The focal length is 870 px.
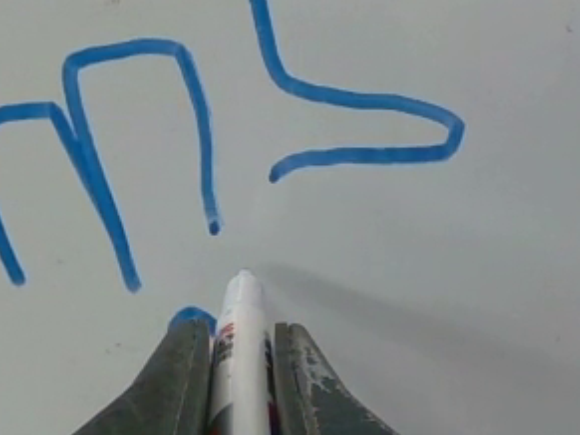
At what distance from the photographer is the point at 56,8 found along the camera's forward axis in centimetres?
18.3

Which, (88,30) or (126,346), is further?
(126,346)

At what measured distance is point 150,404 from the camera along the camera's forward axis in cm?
10.2

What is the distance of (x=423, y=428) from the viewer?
0.678 ft

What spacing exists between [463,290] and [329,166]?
0.135ft

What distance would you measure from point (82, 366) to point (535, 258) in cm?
10.8

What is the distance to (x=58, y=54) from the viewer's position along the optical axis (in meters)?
0.186

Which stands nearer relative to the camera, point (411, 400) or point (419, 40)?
point (419, 40)

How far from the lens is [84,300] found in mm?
202

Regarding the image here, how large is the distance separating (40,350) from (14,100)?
0.060 metres

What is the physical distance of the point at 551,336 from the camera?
0.651 ft

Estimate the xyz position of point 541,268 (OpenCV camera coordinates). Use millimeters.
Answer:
(55, 11, 194)

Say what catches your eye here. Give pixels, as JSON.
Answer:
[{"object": "marker", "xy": [242, 300]}]

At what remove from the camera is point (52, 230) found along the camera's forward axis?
0.649 feet

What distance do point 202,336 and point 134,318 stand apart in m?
0.075

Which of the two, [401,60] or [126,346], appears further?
[126,346]

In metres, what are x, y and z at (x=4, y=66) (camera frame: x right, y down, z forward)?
(-0.063, -0.033, 0.187)

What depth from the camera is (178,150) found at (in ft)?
0.627
